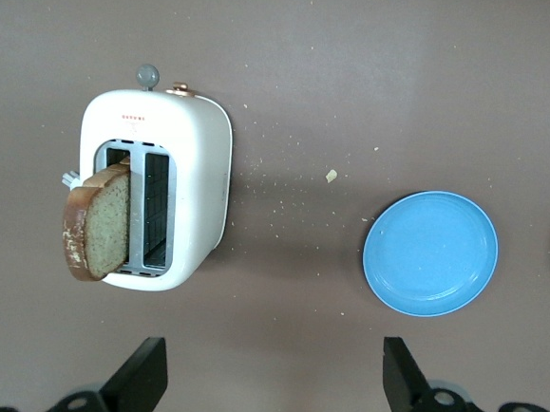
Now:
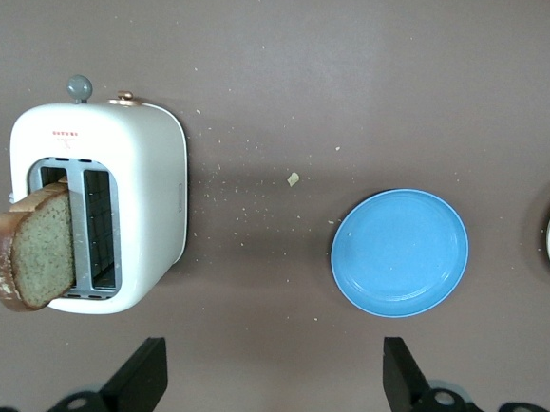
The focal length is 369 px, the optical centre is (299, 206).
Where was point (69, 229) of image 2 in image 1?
[127, 208]
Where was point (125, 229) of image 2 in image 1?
[180, 211]
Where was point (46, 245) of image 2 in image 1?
[108, 221]
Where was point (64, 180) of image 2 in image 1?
[125, 162]
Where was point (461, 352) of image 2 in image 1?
[482, 356]
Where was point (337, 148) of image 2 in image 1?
[376, 148]
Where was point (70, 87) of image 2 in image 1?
[139, 75]
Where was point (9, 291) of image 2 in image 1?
[79, 260]
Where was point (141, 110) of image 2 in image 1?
[197, 101]
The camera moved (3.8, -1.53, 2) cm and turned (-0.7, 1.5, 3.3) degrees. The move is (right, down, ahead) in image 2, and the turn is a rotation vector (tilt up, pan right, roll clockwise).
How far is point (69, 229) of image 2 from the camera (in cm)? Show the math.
Match in image 1: (127, 208)
Lens distortion: small
Without the rotation = (127, 208) rotated by (0.7, -1.5, -3.3) degrees = (115, 214)
Parallax in x = 115 - 69 = 46 px
Pixels from centre = 115 - 299 = -184 px
Depth = (focal length × move right - pixels from centre × move ahead) / parallax = (369 × 3.8 - (-184) × 2) / 46 = (1402.2 - (-368)) / 46 = 1770.2 / 46 = 38.5 cm
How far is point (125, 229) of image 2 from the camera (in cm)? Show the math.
Match in image 1: (180, 211)
Lens distortion: small
Without the rotation = (180, 211) rotated by (0.7, -1.5, -3.3) degrees = (170, 214)
Parallax in x = 170 - 125 = 45 px
Pixels from centre = 170 - 299 = -129 px
Depth = (focal length × move right - pixels from centre × move ahead) / parallax = (369 × 3.8 - (-129) × 2) / 45 = (1402.2 - (-258)) / 45 = 1660.2 / 45 = 36.9 cm
